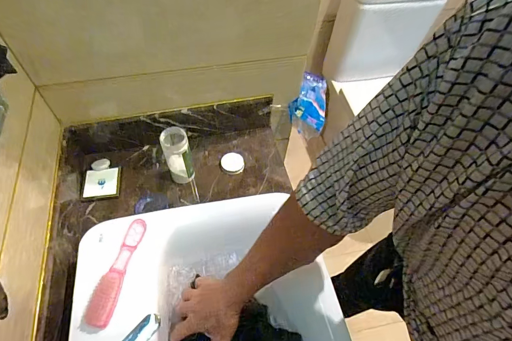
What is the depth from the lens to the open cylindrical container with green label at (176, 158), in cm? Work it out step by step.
Opposite edges: (170, 126), (186, 183)
Real size parallel to the image plane ≈ 14.1 cm
Size in pixels = sqrt((186 - 170)^2 + (183 - 126)^2) = 59 px
Focal length ≈ 320 px
Depth = focal length * real size / size in pixels = 320 * 14.1 / 59 = 76.5 cm
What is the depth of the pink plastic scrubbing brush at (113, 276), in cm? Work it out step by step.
Opposite edges: (136, 219), (92, 327)
Real size parallel to the image plane ≈ 21.2 cm
Size in pixels = sqrt((136 - 92)^2 + (327 - 219)^2) = 117 px
Depth = focal length * real size / size in pixels = 320 * 21.2 / 117 = 58.0 cm
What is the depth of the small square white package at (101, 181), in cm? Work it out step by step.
Opposite edges: (83, 183), (120, 183)
Real size parallel to the image plane ≈ 9.1 cm
Size in pixels = 120 - 83 = 37 px
Depth = focal length * real size / size in pixels = 320 * 9.1 / 37 = 78.7 cm
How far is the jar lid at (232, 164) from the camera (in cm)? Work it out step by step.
Opposite edges: (219, 163), (245, 163)
Real size parallel to the image plane ≈ 6.7 cm
Size in pixels = 245 - 219 = 26 px
Depth = focal length * real size / size in pixels = 320 * 6.7 / 26 = 82.5 cm
